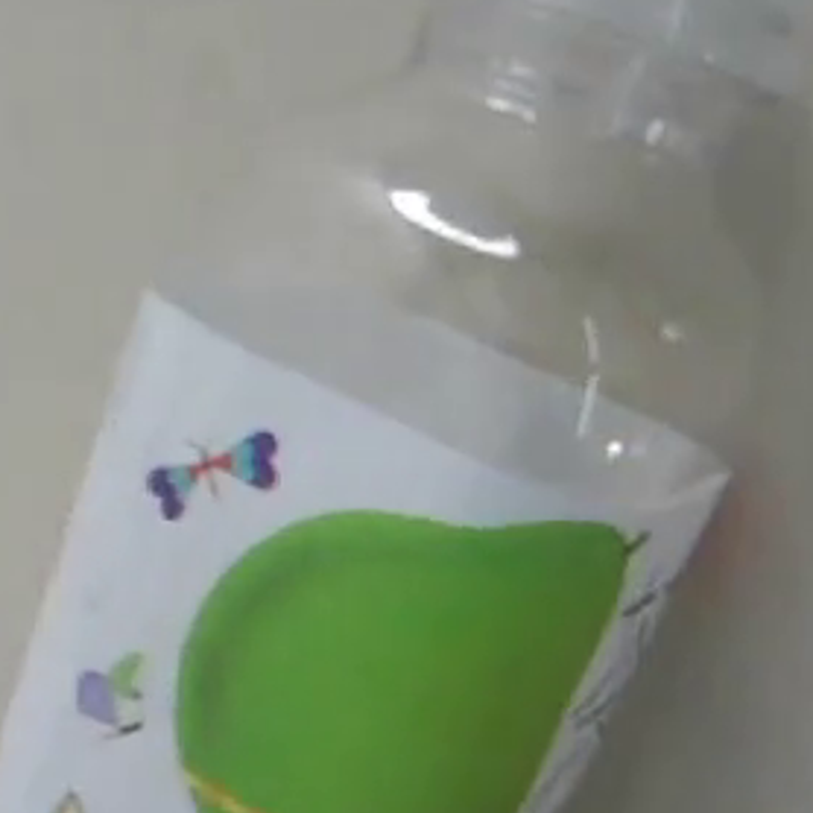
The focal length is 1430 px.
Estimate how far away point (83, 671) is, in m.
0.152
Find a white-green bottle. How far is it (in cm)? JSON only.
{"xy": [402, 486], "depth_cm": 13.4}
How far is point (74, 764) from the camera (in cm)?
15.4
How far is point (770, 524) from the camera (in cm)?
17.7
